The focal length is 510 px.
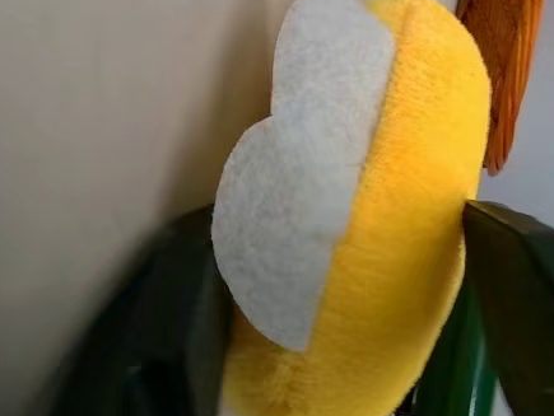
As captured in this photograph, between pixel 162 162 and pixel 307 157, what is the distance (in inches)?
0.87

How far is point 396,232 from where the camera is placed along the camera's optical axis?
0.083 m

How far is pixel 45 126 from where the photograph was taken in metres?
0.062

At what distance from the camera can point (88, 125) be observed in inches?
2.59

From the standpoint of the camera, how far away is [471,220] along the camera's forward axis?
9.5 cm

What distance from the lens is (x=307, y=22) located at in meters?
0.081

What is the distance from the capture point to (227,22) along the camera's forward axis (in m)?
0.088

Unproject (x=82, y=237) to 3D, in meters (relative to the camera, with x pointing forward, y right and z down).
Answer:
(0.068, -0.026, 0.004)

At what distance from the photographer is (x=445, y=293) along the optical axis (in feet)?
0.314

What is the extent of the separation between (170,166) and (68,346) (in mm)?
29

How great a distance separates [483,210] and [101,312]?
6.8 cm

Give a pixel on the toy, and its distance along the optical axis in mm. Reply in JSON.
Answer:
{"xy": [368, 233], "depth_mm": 79}

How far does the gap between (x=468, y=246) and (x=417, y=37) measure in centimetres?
4.2

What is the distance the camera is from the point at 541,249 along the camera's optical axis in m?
0.074

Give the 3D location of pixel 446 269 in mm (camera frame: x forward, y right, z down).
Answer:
(94, 32, 12)
